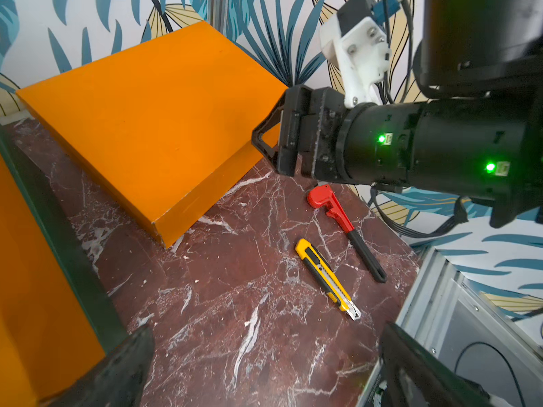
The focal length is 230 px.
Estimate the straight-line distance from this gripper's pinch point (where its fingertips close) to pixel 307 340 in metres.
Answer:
0.326

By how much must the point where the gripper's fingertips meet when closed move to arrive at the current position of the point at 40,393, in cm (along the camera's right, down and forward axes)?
(-11.1, 3.7, 1.4)

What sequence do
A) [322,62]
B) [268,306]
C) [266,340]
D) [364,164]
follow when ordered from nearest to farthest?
[364,164]
[266,340]
[268,306]
[322,62]

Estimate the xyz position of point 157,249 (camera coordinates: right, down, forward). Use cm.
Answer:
(-18.5, 7.0, 36.6)

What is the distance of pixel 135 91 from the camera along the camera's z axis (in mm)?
337

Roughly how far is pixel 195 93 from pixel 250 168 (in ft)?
0.548

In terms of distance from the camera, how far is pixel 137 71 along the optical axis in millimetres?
354

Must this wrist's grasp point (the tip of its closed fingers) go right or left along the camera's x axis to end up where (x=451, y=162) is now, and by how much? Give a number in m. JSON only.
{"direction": "right", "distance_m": 0.107}

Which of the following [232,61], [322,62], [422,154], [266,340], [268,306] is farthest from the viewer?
[322,62]

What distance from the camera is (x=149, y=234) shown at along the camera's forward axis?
37.1 cm

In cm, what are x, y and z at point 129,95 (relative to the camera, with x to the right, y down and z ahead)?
(-21.1, -15.0, 33.1)

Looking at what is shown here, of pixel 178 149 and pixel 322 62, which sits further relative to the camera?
pixel 322 62

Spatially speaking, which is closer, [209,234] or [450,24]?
[450,24]

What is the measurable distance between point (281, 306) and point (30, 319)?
0.313 metres

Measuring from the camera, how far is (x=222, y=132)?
1.151 feet

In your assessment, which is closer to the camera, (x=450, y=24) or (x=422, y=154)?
(x=450, y=24)

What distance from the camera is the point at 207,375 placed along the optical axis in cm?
31.7

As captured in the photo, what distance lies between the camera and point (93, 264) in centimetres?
33.3

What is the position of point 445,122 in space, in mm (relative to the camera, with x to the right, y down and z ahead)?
(102, -45, 136)

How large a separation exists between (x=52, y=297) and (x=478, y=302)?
2.312 feet

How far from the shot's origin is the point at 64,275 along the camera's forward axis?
0.218 meters

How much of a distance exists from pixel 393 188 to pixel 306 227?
11.55 inches

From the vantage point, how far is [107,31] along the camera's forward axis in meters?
0.437

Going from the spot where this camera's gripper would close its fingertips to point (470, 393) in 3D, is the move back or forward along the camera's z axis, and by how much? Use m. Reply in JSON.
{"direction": "back", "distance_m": 0.033}

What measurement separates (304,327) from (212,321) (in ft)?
0.494

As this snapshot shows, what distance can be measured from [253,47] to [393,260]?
570mm

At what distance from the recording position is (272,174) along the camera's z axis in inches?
19.35
